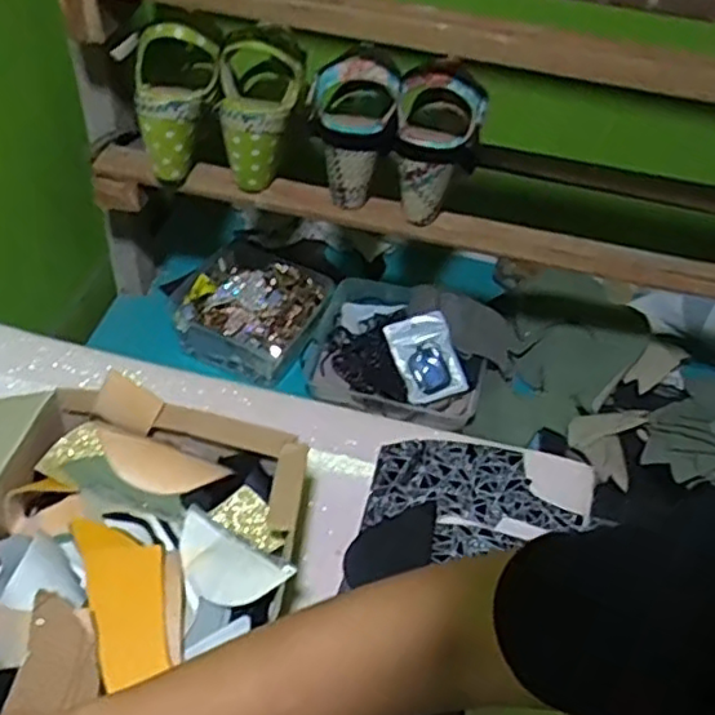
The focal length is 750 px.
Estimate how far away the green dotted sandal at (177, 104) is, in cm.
72.7
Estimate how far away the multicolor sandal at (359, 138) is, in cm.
71.8
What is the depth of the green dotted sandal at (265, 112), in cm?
72.9
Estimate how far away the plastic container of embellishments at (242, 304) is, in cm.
94.5
